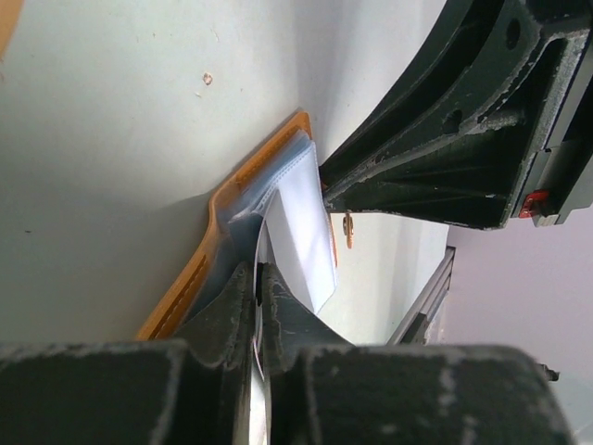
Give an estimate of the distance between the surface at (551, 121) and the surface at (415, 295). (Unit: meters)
0.392 meters

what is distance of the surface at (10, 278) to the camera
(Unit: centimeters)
8.7 centimeters

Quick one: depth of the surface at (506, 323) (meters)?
0.696 meters

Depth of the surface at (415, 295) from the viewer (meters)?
0.496 meters

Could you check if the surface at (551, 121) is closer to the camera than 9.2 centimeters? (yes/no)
No

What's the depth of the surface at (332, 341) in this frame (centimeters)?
8.3 centimeters

